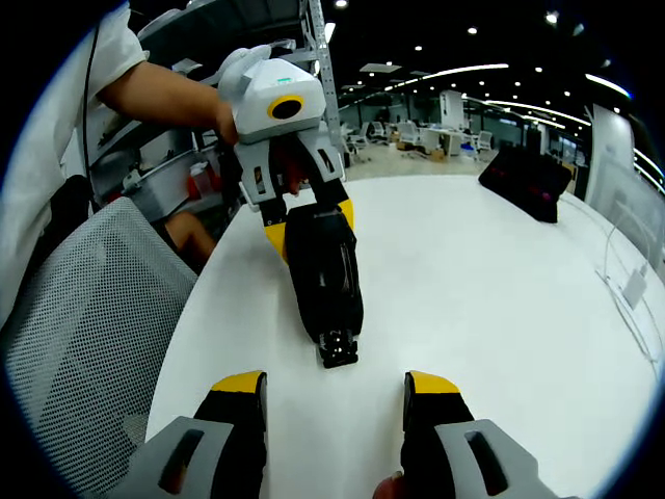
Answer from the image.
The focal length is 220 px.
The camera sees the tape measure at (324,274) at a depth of 136 millimetres.
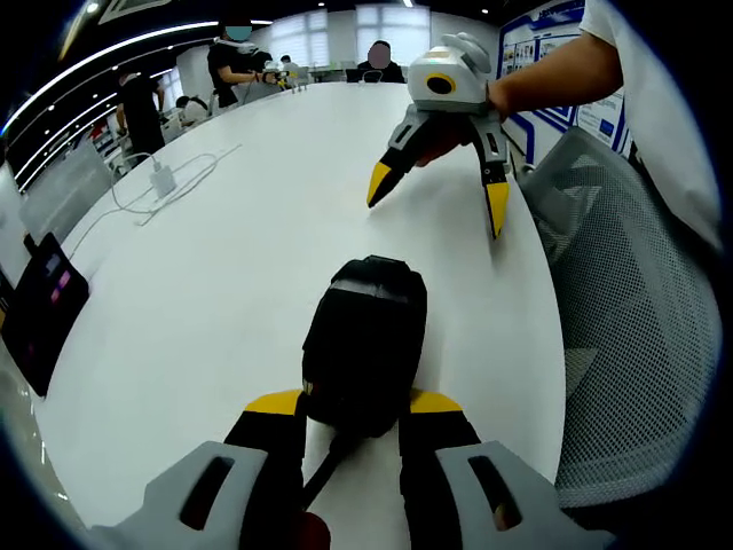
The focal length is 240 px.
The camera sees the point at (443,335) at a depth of 173 millimetres.
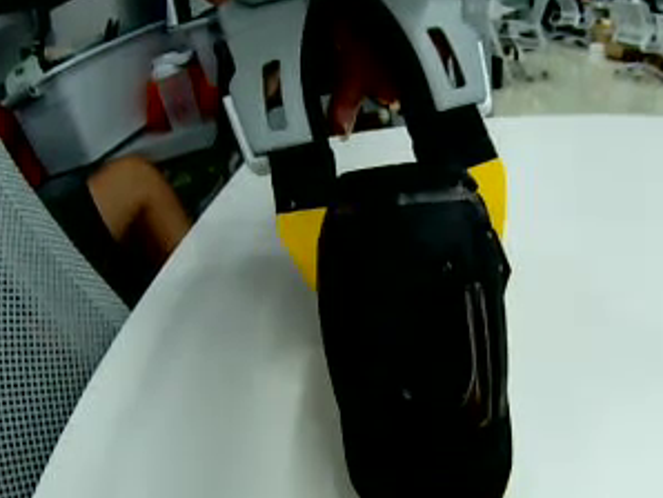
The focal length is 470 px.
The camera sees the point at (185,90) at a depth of 1041 millimetres.
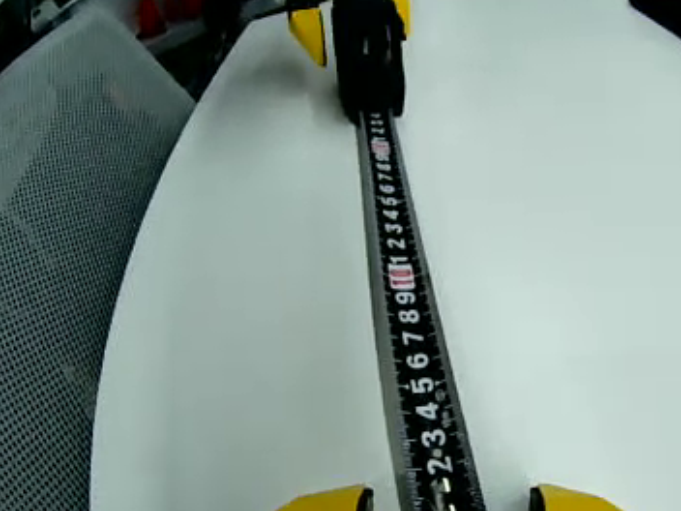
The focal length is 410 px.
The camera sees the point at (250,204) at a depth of 244 millimetres.
